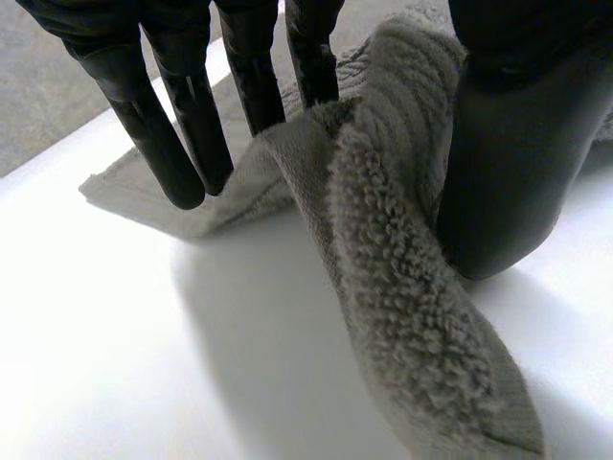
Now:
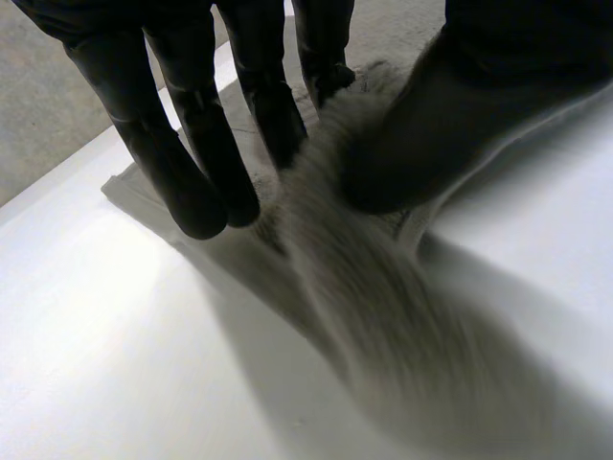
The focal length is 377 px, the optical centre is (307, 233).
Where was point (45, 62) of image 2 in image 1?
[15, 50]
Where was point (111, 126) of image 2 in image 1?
[89, 121]
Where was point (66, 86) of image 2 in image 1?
[39, 78]
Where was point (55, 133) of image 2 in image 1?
[24, 128]
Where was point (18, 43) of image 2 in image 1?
out of view
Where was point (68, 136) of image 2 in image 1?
[39, 132]
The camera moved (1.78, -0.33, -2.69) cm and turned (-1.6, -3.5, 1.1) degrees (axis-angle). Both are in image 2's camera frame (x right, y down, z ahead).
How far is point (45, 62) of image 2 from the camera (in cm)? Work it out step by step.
Same point in image 1: (15, 50)
Lens distortion: small
Corrected for the turn = (15, 50) rotated by (1.6, 3.5, -1.1) degrees = (43, 51)
Parallax in y = 51 - 62 = -11 px
Pixels from centre = 51 - 233 = -182 px
Depth = (focal length × move down - pixels from centre × move ahead) / parallax = (377 × (-0.33) - (-182) × (-2.69)) / (-11) = (-124.41 - 489.58) / (-11) = -613.99 / (-11) = 55.8 cm
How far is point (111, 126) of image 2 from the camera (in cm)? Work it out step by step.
Same point in image 1: (89, 121)
Lens distortion: small
Corrected for the turn = (89, 121) rotated by (1.6, 3.5, -1.1) degrees = (115, 117)
Parallax in y = 117 - 126 = -9 px, too small to triangulate
Depth ≈ 63.7 cm
